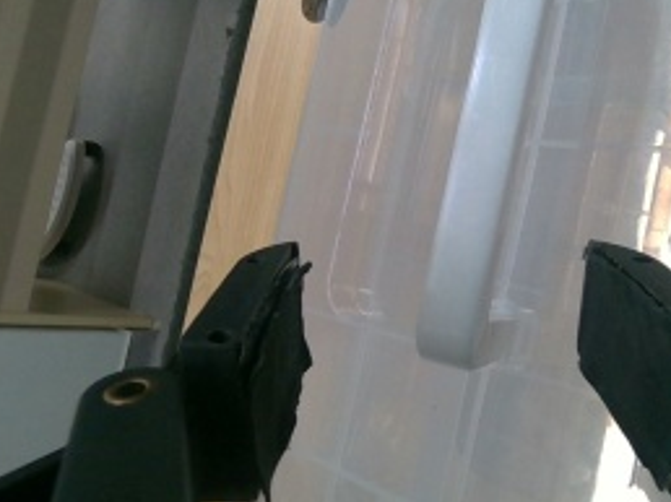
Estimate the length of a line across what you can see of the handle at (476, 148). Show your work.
Actual size ≈ 1.2 cm
Opposite edges: (455, 144), (514, 155)
Size in the image = sqrt((514 - 455)^2 + (155 - 144)^2) = 60 px
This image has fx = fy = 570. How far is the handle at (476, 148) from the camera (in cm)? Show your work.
Distance = focal length * actual size / size in the image = 570 * 1.2 / 60 = 11.4 cm
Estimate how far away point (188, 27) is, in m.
1.612
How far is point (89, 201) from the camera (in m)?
1.787
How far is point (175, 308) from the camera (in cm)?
147.1
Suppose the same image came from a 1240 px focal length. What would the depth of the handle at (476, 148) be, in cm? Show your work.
Distance = focal length * actual size / size in the image = 1240 * 1.2 / 60 = 24.8 cm
